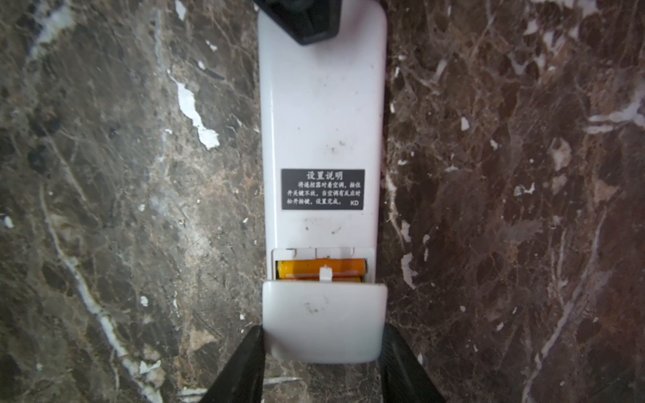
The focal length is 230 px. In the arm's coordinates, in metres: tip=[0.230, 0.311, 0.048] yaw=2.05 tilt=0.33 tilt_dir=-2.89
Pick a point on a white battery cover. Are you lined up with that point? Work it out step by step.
White battery cover: at (324, 314)
Spot straight below the gripper: (317, 339)
Error right in the image ≈ 0.002 m
Error up in the image ≈ 0.013 m
Image right, in the arm's axes = (cos(yaw), sin(yaw)) = (cos(2.05), sin(2.05)) = (-0.461, 0.887)
Image up, in the arm's axes = (-sin(yaw), cos(yaw)) = (-0.887, -0.461)
Move = error right × image right + error up × image up = 0.002 × (-0.461, 0.887) + 0.013 × (-0.887, -0.461) = (-0.012, -0.004) m
Goal = tip + move = (0.230, 0.311) + (-0.012, -0.004) = (0.218, 0.307) m
Distance to move = √((-0.012)² + (-0.004)²) = 0.013 m
Lined up (within 0.02 m)? 0.013 < 0.02, so yes
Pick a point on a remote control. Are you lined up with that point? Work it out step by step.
Remote control: at (323, 115)
Spot straight below the gripper: (317, 339)
Error right in the image ≈ 0.004 m
Error up in the image ≈ 0.086 m
Image right, in the arm's axes = (cos(yaw), sin(yaw)) = (cos(2.05), sin(2.05)) = (-0.461, 0.887)
Image up, in the arm's axes = (-sin(yaw), cos(yaw)) = (-0.887, -0.461)
Move = error right × image right + error up × image up = 0.004 × (-0.461, 0.887) + 0.086 × (-0.887, -0.461) = (-0.078, -0.036) m
Goal = tip + move = (0.230, 0.311) + (-0.078, -0.036) = (0.152, 0.275) m
Distance to move = √((-0.078)² + (-0.036)²) = 0.086 m
Lined up (within 0.02 m)? 0.086 ≥ 0.02, so no
